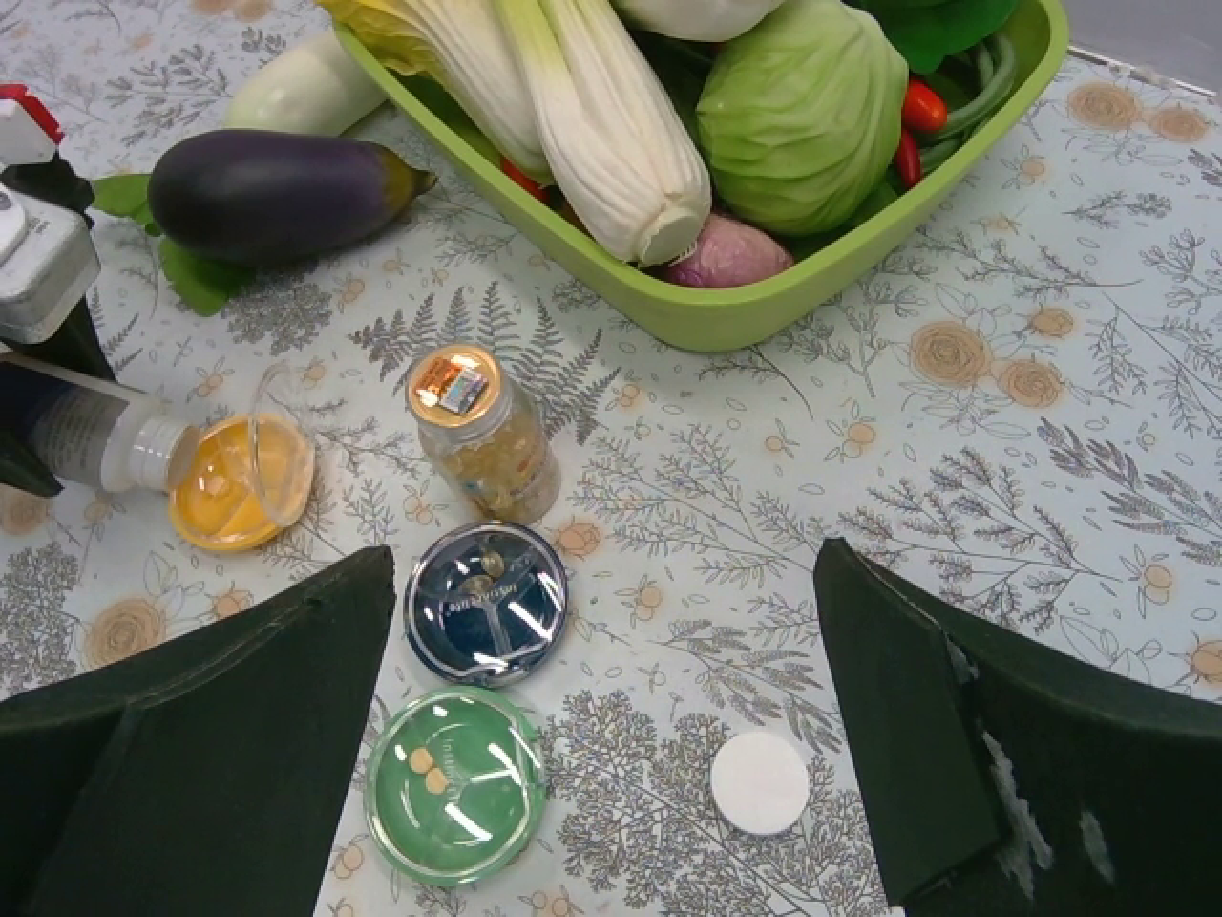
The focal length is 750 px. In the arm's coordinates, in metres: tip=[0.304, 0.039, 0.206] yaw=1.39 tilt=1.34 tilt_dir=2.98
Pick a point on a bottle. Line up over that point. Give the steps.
Bottle: pixel (104, 434)
Going straight down, the gripper lands at: (655, 714)
Error right in the image ≈ -0.240 m
Error up in the image ≈ 0.113 m
Image right, in the arm's axes = (cos(yaw), sin(yaw)) = (cos(1.39), sin(1.39)) = (0.180, 0.984)
Image up, in the arm's axes = (-sin(yaw), cos(yaw)) = (-0.984, 0.180)
Move = error right × image right + error up × image up = -0.240 × (0.180, 0.984) + 0.113 × (-0.984, 0.180) = (-0.154, -0.216) m
New position = tip + move = (0.304, 0.039) + (-0.154, -0.216) = (0.150, -0.177) m
Distance to move = √((-0.154)² + (-0.216)²) = 0.265 m
Lined up to begin with (within 0.02 m)? 0.265 ≥ 0.02, so no
